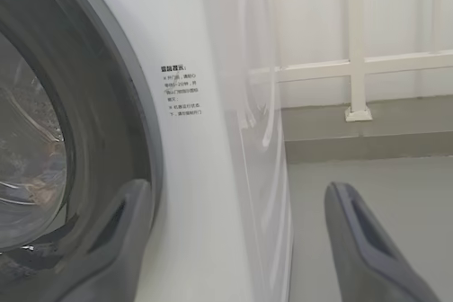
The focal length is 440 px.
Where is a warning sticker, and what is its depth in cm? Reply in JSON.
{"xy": [179, 76], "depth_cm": 36.4}
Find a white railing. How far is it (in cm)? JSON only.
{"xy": [323, 70], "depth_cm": 109.7}
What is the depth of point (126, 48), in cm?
35.1
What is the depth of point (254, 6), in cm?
54.2
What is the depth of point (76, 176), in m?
0.40
